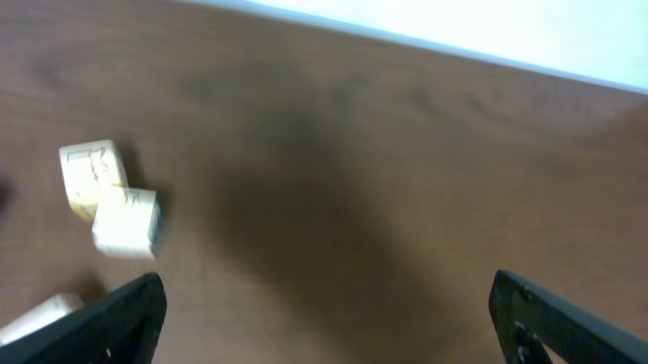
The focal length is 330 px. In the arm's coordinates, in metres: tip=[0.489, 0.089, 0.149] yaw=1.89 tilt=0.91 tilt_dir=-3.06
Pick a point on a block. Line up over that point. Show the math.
Block: at (91, 160)
Going straight down, the gripper lands at: (256, 321)
Offset right in the picture ≈ -0.116 m
Offset up in the picture ≈ 0.091 m
Picture right, in the arm's axes = (cos(yaw), sin(yaw)) = (cos(1.89), sin(1.89)) = (-0.314, 0.949)
Picture up, in the arm's axes = (-sin(yaw), cos(yaw)) = (-0.949, -0.314)
Move = offset right · picture right + offset up · picture up = -0.116 · (-0.314, 0.949) + 0.091 · (-0.949, -0.314) = (-0.050, -0.139) m
Goal = tip + move = (0.489, 0.089) + (-0.050, -0.139) = (0.439, -0.050) m
Distance to move = √((-0.050)² + (-0.139)²) = 0.148 m
Already lined up (within 0.02 m)? 0.148 ≥ 0.02, so no
